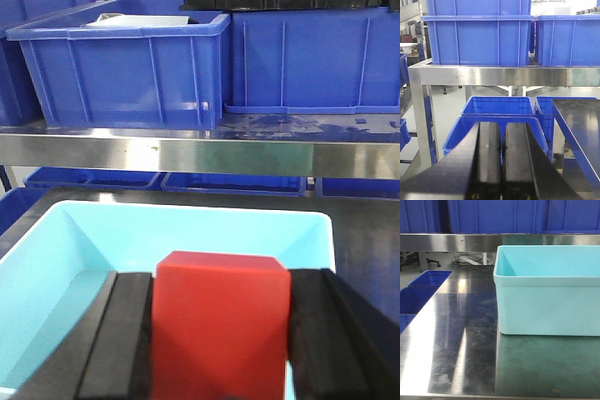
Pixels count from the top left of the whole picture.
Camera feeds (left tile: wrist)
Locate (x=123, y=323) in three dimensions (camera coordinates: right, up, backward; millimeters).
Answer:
(-16, -26, -90)

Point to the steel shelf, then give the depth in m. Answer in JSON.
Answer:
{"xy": [284, 155], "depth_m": 0.604}

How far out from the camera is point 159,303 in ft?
0.335

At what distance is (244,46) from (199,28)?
0.134m

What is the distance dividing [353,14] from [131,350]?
2.329 ft

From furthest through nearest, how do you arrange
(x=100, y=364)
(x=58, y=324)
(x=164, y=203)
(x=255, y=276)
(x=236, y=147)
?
(x=164, y=203), (x=236, y=147), (x=58, y=324), (x=255, y=276), (x=100, y=364)

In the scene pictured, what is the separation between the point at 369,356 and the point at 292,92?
707mm

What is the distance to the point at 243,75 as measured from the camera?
2.410 feet

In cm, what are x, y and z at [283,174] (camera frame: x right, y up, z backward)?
(12.5, 3.9, -61.8)

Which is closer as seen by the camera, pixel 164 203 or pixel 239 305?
pixel 239 305

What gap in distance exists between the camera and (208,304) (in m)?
0.101

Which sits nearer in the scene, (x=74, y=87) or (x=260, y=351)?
(x=260, y=351)

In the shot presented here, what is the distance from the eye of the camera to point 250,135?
63.1 centimetres

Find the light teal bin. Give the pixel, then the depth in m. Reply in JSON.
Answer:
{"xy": [30, 287], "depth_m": 0.445}

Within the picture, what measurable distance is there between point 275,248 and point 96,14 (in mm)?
653

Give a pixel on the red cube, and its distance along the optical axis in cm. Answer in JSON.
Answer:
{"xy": [222, 320], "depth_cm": 10.2}

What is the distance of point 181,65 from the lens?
648mm

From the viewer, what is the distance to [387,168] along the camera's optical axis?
58.2 cm

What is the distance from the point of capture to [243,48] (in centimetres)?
71.4

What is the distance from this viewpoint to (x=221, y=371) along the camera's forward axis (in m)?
0.105
